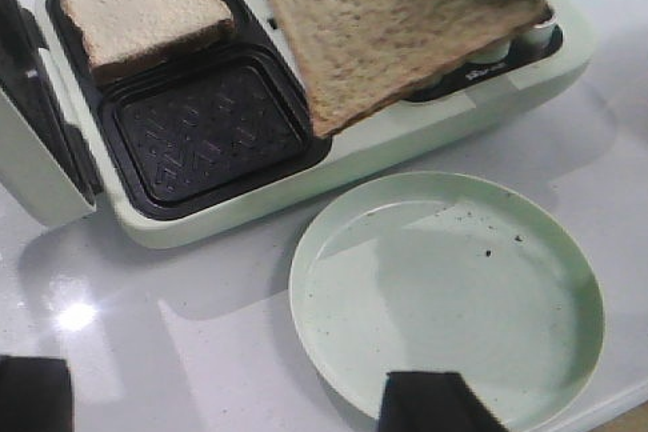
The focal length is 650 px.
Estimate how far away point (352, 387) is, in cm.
38.6
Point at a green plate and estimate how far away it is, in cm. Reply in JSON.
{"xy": [427, 270], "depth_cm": 42.4}
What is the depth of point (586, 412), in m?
0.377
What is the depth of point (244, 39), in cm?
47.2
